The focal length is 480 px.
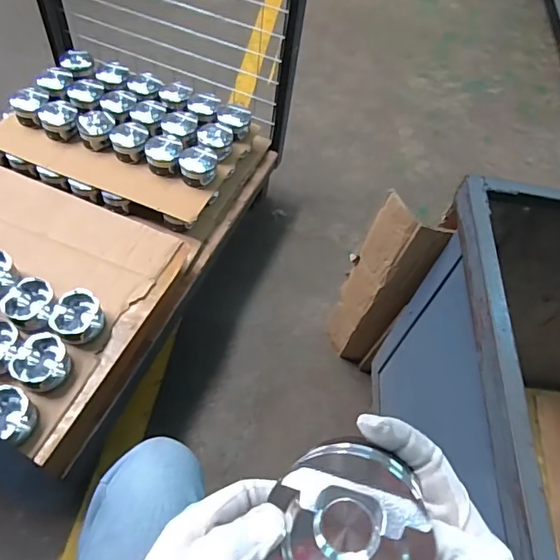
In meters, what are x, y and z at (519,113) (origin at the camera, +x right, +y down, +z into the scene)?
(0.931, -0.648, 1.859)

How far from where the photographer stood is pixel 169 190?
1103mm

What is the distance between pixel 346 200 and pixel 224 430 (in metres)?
0.820

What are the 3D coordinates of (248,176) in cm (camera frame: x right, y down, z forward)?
(-8.0, -26.7, 123.9)

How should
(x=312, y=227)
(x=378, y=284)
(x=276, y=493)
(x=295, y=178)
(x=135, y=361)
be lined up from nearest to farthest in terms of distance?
1. (x=276, y=493)
2. (x=378, y=284)
3. (x=135, y=361)
4. (x=312, y=227)
5. (x=295, y=178)

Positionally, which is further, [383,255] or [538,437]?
[538,437]

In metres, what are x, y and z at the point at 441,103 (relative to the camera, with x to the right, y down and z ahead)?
(0.625, -0.680, 1.848)

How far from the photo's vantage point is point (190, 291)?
3.502 feet

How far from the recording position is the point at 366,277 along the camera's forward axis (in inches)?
34.13

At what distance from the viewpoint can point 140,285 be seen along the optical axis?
37.36 inches

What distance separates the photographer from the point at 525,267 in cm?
67.8

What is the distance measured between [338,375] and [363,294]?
0.337 metres

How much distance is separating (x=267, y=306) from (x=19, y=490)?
2.332 feet

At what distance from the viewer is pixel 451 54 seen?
2044mm

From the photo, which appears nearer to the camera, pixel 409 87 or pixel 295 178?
pixel 295 178

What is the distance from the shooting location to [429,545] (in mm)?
221

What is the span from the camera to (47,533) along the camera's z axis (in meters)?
0.926

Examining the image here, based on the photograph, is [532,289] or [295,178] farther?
[295,178]

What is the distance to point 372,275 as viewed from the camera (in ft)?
2.762

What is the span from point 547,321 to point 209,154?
761 millimetres

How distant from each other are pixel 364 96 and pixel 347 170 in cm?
40.1

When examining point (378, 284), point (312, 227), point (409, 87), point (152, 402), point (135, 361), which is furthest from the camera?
point (409, 87)

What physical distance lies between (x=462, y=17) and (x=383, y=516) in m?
2.574
